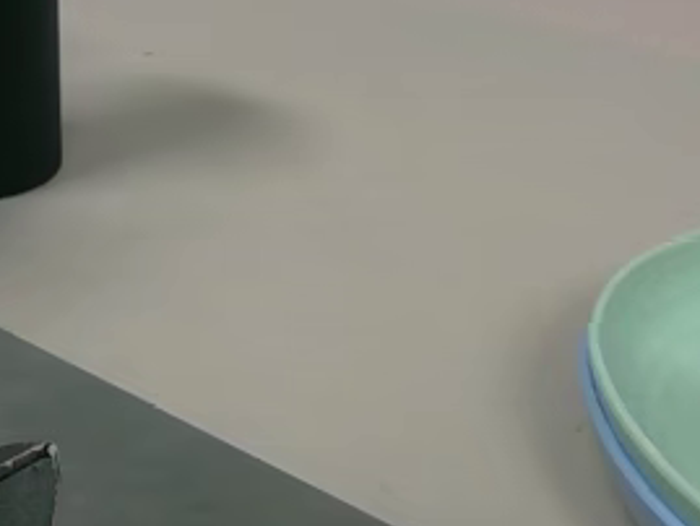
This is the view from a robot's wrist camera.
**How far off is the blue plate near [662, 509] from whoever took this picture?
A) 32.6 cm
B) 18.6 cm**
B) 18.6 cm

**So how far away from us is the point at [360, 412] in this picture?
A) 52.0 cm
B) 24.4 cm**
B) 24.4 cm

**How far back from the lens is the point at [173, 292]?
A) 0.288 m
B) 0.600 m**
A) 0.288 m

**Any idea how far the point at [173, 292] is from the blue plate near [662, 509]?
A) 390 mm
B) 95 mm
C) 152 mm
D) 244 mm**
C) 152 mm

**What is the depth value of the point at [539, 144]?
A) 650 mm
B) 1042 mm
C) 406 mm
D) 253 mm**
C) 406 mm

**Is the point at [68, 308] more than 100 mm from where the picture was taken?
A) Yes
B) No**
A) Yes

